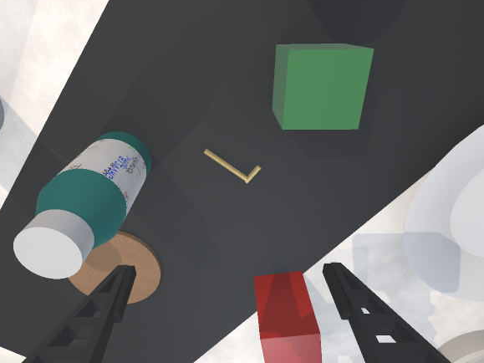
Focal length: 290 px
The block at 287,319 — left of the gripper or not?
no
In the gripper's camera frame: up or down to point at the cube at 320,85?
up
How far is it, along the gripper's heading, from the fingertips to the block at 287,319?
about 7.1 centimetres
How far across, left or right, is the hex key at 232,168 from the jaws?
right 0.7 centimetres
